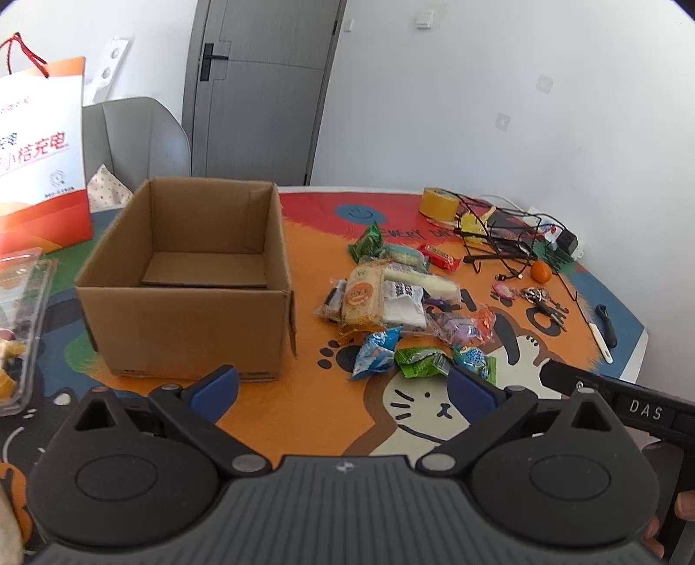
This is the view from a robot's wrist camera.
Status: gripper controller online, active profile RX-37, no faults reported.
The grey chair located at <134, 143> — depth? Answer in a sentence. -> From the viewpoint of this photo, the grey chair located at <134, 143> is 73.0 cm away.
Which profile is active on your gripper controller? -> Profile RX-37
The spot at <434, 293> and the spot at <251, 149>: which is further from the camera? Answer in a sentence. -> Of the spot at <434, 293> and the spot at <251, 149>, the one sitting further away is the spot at <251, 149>.
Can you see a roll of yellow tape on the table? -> Yes, there is a roll of yellow tape on the table.
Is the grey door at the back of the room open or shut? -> The grey door is shut.
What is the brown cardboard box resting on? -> The cardboard box is on the table with the colourful cartoon-patterned surface.
